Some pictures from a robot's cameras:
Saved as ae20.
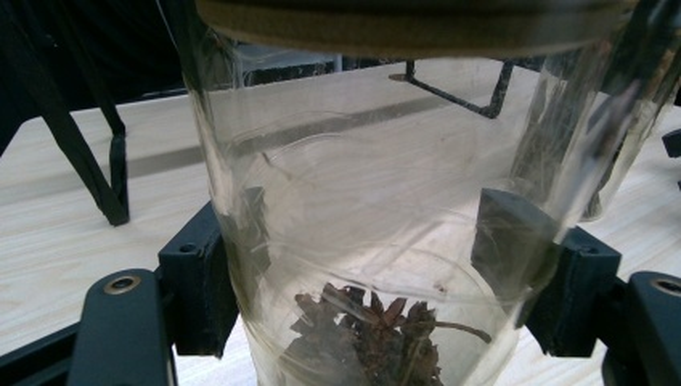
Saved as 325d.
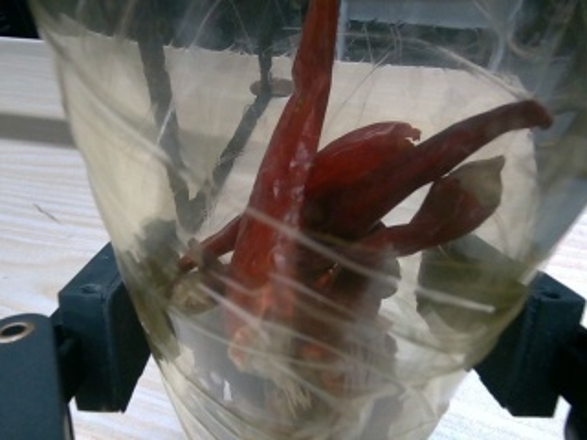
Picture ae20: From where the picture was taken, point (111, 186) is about 32 cm away.
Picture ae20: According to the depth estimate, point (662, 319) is 6 cm from the camera.
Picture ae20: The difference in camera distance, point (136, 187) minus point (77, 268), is 8 cm.
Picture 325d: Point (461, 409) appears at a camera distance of 16 cm.
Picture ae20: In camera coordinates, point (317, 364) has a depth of 7 cm.
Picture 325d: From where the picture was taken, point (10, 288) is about 20 cm away.
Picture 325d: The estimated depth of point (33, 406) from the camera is 5 cm.
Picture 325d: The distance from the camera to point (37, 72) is 42 cm.
